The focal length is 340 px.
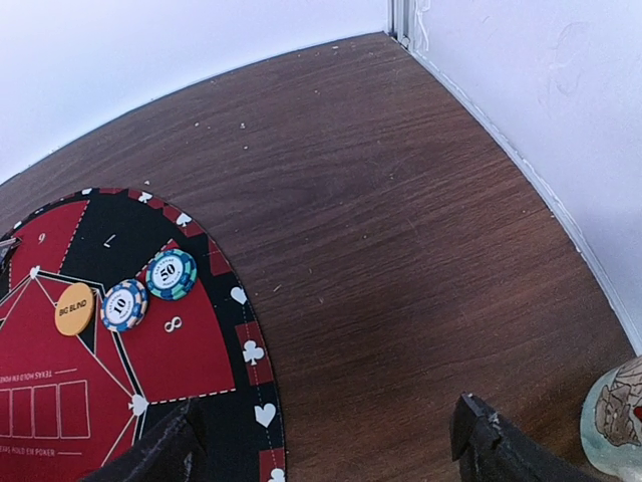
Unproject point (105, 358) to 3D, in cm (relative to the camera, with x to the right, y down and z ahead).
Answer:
(-16.7, 9.2, 21.1)

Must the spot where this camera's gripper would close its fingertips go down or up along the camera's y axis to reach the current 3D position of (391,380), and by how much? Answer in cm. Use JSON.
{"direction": "down", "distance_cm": 3.1}

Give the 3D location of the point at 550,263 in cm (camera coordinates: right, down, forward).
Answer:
(16.7, 1.9, 21.5)

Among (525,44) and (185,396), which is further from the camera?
(525,44)

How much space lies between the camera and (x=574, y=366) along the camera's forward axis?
17.5cm

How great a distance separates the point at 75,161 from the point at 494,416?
482 millimetres

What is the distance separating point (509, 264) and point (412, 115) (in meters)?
0.17

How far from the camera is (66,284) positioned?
250 mm

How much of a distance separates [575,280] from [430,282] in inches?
4.55

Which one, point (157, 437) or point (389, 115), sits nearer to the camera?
point (157, 437)

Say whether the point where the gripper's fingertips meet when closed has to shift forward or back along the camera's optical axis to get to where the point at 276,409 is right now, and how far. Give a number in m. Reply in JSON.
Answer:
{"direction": "forward", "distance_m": 0.094}

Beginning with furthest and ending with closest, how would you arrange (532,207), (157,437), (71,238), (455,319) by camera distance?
1. (71,238)
2. (532,207)
3. (455,319)
4. (157,437)

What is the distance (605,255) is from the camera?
0.25 meters

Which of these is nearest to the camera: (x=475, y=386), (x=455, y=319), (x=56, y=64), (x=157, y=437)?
(x=157, y=437)

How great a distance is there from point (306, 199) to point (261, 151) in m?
0.07

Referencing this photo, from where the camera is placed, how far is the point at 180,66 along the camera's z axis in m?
0.39

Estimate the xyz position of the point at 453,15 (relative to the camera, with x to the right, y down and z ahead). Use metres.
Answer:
(0.157, -0.273, 0.336)

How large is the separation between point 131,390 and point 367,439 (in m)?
0.16

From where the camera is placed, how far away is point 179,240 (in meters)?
0.26

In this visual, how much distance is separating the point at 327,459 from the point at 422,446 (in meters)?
0.06

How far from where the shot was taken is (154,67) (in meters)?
0.38

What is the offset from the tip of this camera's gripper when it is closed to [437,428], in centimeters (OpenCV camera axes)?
(6.4, 5.7, 8.0)

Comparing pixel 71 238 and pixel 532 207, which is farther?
pixel 71 238

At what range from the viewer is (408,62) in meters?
0.36

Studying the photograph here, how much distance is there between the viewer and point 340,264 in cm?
23.5

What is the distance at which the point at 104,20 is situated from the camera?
0.30 meters

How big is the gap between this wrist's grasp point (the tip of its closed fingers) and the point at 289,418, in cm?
11.0
